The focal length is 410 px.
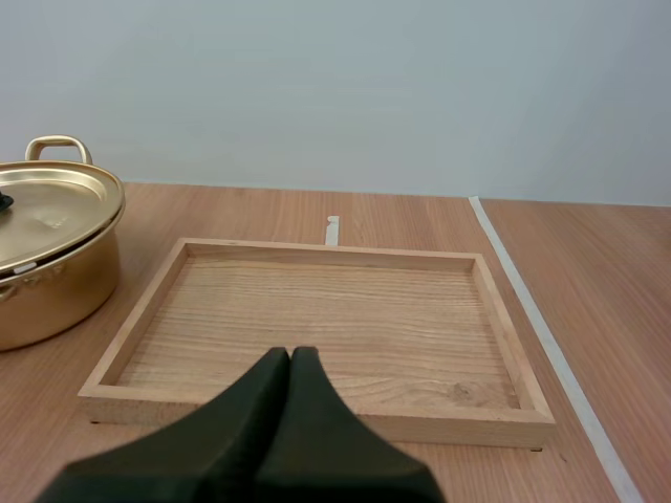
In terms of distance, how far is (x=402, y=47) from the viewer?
391 millimetres

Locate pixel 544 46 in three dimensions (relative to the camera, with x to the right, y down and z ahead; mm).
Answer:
(199, -202, 387)

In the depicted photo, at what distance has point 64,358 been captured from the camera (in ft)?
0.884

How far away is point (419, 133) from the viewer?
1.443ft

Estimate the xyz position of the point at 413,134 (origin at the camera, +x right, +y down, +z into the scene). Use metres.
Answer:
(0.082, -0.131, 0.441)

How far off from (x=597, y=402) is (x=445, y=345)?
0.099m

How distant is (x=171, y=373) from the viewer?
9.97 inches

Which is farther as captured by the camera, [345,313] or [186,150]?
[186,150]

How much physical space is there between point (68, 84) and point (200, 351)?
344 mm

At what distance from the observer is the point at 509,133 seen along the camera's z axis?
437 millimetres

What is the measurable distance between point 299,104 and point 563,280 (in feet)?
1.013

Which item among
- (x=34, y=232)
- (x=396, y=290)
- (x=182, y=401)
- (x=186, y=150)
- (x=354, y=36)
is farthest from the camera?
(x=186, y=150)

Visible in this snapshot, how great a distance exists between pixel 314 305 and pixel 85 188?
0.680ft

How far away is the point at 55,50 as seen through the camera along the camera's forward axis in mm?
401

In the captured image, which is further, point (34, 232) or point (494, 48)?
point (494, 48)

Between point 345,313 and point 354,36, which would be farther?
point 354,36

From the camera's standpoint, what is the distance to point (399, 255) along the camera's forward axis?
13.48 inches

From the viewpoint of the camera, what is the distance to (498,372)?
26.4 cm

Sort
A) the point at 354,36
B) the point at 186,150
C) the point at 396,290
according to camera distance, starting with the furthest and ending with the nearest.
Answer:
the point at 186,150, the point at 354,36, the point at 396,290

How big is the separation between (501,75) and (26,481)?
48.0cm

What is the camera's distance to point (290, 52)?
0.397 metres

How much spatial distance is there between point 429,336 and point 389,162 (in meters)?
0.237

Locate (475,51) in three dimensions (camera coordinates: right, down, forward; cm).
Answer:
(13.3, -19.8, 39.2)
